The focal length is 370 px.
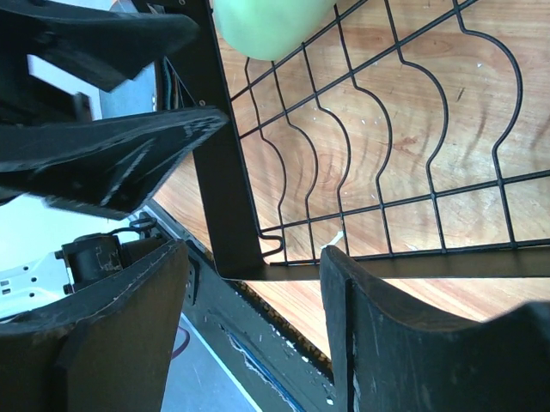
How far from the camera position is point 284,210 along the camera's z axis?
0.35 meters

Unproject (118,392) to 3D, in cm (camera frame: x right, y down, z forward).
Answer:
(-3.5, 4.1, 8.1)

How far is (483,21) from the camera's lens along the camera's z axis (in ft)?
0.66

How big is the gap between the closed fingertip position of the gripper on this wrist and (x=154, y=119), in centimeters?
7.9

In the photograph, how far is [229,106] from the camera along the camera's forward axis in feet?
1.12

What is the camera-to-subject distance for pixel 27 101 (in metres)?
0.18

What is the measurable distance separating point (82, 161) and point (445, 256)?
214 millimetres

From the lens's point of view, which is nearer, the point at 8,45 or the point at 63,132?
the point at 63,132

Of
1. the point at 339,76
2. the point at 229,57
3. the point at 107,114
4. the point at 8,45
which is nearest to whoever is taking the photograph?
the point at 8,45

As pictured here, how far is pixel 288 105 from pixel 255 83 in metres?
0.05

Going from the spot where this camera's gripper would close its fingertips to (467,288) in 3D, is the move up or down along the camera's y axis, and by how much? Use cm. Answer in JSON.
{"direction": "down", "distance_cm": 3.4}

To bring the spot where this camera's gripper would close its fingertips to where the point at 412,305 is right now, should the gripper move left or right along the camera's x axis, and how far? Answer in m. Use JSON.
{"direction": "right", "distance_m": 0.040}

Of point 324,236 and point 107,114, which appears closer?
point 324,236

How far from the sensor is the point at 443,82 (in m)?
0.22

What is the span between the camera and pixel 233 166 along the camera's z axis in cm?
33.3

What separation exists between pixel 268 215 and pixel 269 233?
0.058 feet

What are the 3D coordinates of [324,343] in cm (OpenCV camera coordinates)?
(4.5, 12.5, 33.6)

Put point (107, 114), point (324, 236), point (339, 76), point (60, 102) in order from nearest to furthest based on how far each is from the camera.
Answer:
point (60, 102)
point (339, 76)
point (324, 236)
point (107, 114)

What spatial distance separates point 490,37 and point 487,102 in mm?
34

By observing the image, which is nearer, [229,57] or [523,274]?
[523,274]

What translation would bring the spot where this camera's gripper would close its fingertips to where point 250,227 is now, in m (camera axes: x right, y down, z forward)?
(-0.013, 0.003, 0.187)

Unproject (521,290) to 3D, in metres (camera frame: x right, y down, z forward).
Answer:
(0.136, 0.047, 0.206)

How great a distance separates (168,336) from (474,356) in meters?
0.10

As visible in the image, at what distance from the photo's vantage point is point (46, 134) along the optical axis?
15.3cm

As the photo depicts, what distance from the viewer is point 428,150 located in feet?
0.77

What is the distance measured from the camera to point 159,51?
22.1 cm

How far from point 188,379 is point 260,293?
0.969 feet
